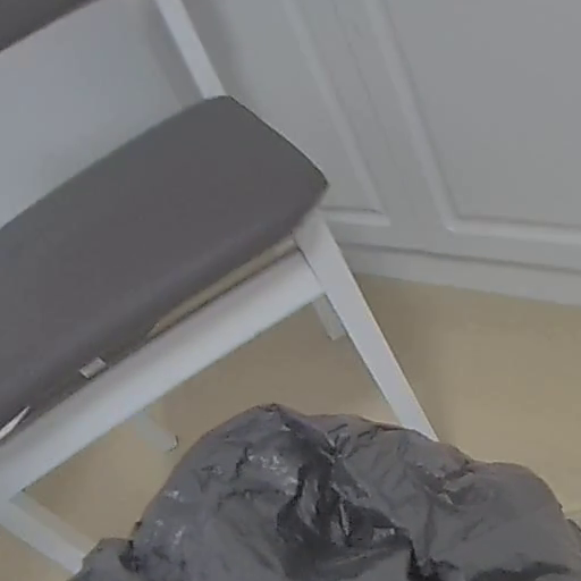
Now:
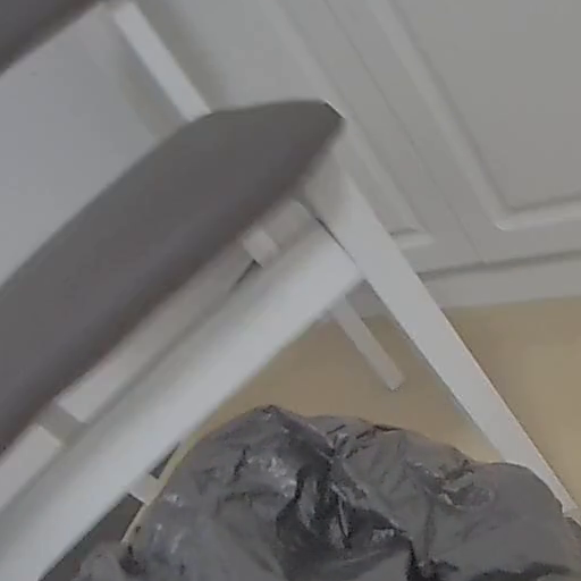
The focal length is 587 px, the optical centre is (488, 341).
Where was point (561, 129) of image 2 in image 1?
[508, 165]
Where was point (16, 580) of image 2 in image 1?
[38, 461]
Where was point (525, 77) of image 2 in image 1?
[488, 119]
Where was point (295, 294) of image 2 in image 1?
[279, 293]
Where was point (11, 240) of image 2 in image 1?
[16, 139]
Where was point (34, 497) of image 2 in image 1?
[64, 406]
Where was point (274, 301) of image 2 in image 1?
[255, 300]
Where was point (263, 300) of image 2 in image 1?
[248, 298]
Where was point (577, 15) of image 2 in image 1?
[538, 84]
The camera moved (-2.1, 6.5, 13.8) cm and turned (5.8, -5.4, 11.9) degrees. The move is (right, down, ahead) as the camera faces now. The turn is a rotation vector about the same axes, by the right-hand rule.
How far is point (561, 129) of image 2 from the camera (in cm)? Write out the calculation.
Match in image 1: (508, 165)
Lens distortion: too large to triangulate
Depth by eye ≈ 58.1 cm
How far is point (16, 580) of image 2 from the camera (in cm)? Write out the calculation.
Match in image 1: (38, 461)
Lens distortion: too large to triangulate
Depth by eye ≈ 25.0 cm
